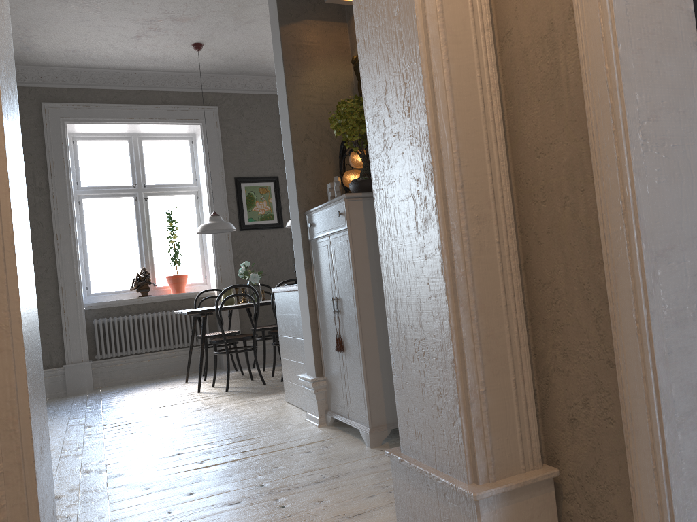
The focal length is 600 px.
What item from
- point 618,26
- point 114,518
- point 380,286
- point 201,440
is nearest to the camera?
point 618,26

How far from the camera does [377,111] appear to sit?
1.79 m

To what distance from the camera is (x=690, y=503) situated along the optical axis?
1253mm

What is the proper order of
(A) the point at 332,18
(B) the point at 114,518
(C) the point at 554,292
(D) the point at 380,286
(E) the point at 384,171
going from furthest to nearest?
(A) the point at 332,18
(D) the point at 380,286
(B) the point at 114,518
(E) the point at 384,171
(C) the point at 554,292

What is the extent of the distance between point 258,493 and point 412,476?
3.44ft

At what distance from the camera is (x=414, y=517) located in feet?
5.78

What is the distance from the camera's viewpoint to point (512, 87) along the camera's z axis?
1613 mm

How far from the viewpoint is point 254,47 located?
613 cm

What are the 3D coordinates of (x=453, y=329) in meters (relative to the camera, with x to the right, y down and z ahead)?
(0.20, 0.17, 1.52)

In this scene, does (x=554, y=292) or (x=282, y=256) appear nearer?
(x=554, y=292)

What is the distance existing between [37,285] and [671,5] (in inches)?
245

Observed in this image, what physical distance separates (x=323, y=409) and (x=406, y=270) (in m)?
2.12

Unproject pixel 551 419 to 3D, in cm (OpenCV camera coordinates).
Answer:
(47, 42, 159)

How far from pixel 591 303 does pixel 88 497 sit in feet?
7.96

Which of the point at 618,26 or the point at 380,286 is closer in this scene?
the point at 618,26

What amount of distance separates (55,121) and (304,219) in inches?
155

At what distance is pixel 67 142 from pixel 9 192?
5741 millimetres

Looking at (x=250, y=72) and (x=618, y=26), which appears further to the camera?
(x=250, y=72)

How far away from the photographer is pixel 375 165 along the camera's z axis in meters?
1.83

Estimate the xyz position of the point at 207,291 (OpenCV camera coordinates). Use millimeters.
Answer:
(-1899, 352, 6846)

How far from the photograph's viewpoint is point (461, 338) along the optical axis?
1513mm

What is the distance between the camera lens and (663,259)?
4.16 ft

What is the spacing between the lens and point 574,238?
1.46 meters
